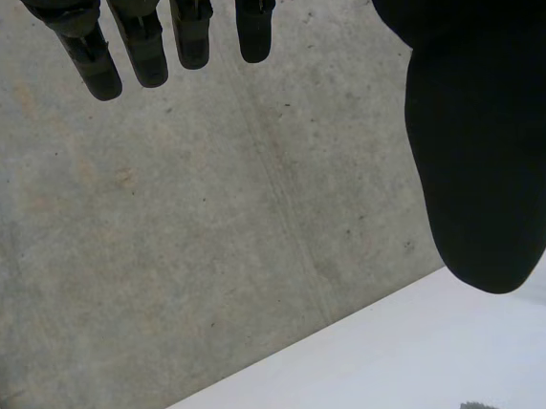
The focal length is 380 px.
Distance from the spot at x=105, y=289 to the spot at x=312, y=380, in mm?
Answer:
Roughly 384mm.
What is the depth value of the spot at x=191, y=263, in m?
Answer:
0.679m or so.
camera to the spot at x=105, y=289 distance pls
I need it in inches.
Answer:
25.5in.
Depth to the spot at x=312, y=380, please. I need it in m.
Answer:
0.617m, roughly.
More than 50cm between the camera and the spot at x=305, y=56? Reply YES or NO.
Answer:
YES.
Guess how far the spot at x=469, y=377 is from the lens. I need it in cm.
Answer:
I'd estimate 49.9cm.
